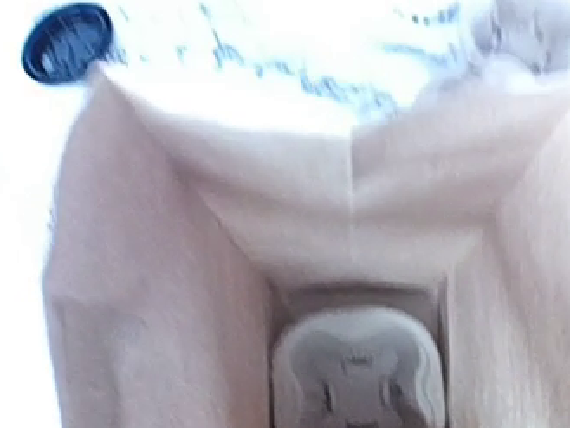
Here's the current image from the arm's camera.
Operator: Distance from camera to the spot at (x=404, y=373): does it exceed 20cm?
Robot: Yep
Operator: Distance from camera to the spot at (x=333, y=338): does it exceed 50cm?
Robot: Nope
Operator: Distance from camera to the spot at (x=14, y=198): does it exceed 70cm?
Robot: Nope
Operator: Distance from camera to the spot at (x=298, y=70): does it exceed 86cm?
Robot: Nope
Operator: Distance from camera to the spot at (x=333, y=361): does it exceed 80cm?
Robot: Nope
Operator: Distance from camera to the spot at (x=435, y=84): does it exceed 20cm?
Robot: Yep
